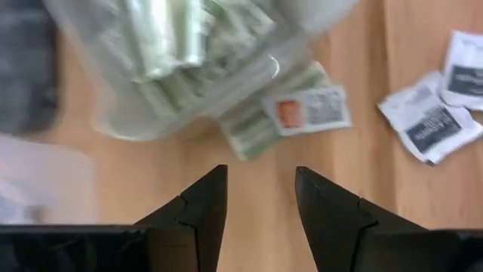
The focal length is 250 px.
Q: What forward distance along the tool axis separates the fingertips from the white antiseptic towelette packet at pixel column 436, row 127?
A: The white antiseptic towelette packet at pixel column 436, row 127 is 71 millimetres ahead.
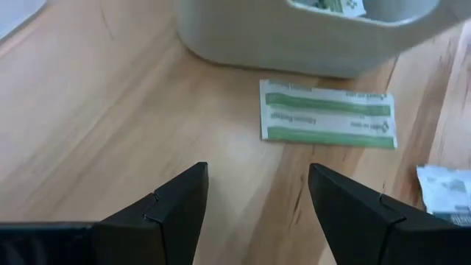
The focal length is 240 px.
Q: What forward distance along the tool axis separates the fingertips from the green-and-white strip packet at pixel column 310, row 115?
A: The green-and-white strip packet at pixel column 310, row 115 is 30 millimetres ahead.
